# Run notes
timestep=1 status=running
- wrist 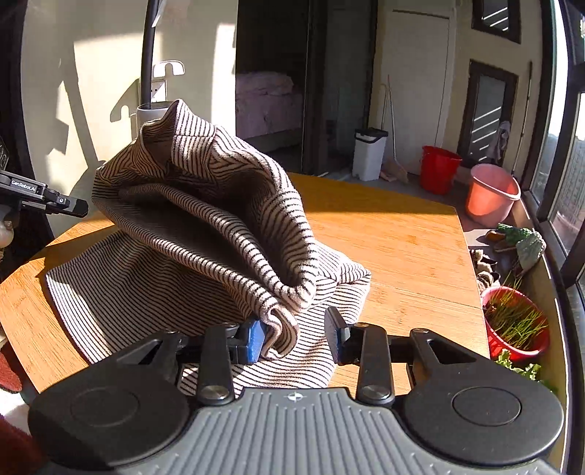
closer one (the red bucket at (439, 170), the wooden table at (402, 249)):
the wooden table
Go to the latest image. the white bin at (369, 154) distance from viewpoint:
5.9 feet
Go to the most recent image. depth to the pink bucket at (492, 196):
4.6 feet
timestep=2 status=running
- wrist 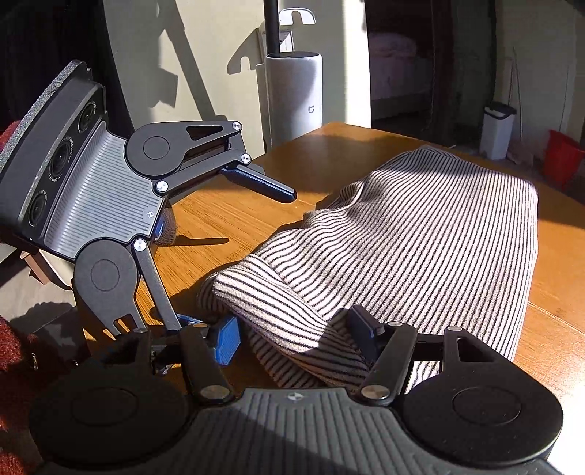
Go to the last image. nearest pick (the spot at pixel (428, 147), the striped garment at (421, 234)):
the striped garment at (421, 234)
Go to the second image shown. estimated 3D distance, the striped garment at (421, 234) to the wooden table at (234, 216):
0.6 feet
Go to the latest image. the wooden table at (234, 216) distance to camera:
1.0 feet
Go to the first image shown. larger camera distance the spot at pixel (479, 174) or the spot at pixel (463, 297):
the spot at pixel (479, 174)
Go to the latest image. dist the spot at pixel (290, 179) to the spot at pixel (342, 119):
2.0 feet
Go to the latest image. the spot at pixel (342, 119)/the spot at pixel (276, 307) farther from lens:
the spot at pixel (342, 119)
